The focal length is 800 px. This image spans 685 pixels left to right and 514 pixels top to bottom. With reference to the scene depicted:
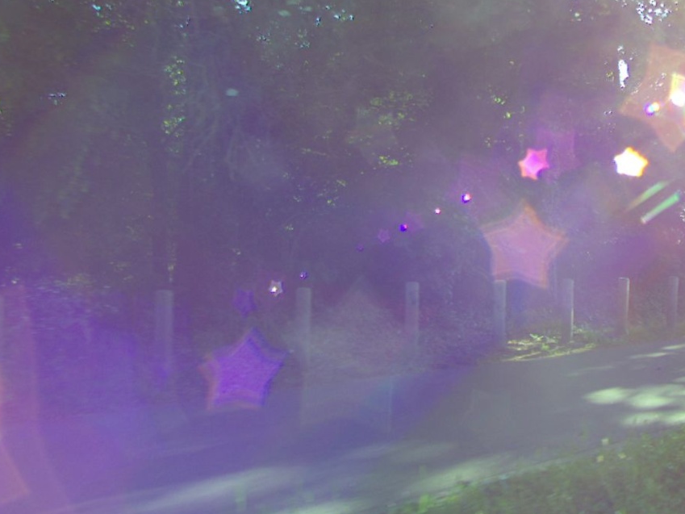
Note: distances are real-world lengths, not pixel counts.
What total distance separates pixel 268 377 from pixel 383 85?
6.51 m

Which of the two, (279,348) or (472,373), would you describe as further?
(279,348)

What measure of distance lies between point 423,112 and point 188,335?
572 cm

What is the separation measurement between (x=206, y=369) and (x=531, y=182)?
8.84 metres

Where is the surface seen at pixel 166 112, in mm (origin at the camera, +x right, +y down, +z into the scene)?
(-1909, -1508, 8639)

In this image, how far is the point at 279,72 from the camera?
7755 millimetres

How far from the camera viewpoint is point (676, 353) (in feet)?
35.9

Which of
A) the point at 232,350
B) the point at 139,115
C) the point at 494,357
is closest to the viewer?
the point at 232,350

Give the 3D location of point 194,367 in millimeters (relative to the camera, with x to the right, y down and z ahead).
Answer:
(-1480, 1060, 7948)

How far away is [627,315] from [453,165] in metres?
5.04

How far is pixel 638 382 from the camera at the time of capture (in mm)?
8624

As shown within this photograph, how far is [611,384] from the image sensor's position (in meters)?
8.41

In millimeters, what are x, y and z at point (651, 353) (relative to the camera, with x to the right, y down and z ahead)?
(4106, 1231, 10751)

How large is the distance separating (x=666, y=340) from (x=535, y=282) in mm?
3254

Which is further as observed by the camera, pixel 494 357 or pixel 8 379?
pixel 494 357

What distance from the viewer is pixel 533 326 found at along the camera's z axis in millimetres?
12584

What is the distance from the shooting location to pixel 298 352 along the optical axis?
8.49 meters

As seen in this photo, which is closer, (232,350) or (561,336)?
(232,350)

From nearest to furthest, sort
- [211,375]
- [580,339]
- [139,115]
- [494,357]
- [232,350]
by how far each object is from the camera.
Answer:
1. [211,375]
2. [232,350]
3. [494,357]
4. [580,339]
5. [139,115]

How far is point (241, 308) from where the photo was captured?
10.7 m

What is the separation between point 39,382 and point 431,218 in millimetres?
6926

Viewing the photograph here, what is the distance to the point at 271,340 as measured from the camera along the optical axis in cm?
986

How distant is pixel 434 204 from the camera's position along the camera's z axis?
1109 centimetres
